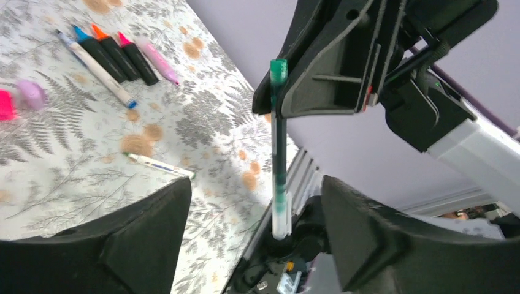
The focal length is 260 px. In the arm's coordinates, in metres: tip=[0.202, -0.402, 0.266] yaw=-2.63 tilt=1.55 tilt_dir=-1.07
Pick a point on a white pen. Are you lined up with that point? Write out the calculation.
White pen: pixel (75, 47)
Spot straight below the gripper: (102, 267)
Offset right in the image: about -0.139 m
Offset up in the image: about 0.257 m
Image right, in the arm's axes = (cos(yaw), sin(yaw)) = (cos(-2.63), sin(-2.63)) = (-0.872, -0.490)
Image up, in the arm's axes = (-sin(yaw), cos(yaw)) = (0.490, -0.872)
Move = offset right * image right + offset up * image up = -0.139 * (-0.872, -0.490) + 0.257 * (0.490, -0.872) = (0.247, -0.156) m
New position = tip + move = (0.202, -0.402) + (0.247, -0.156) = (0.449, -0.558) m
Distance to move = sqrt(0.247^2 + (-0.156)^2) = 0.292 m
Lined up (within 0.02 m)? 0.292 >= 0.02, so no
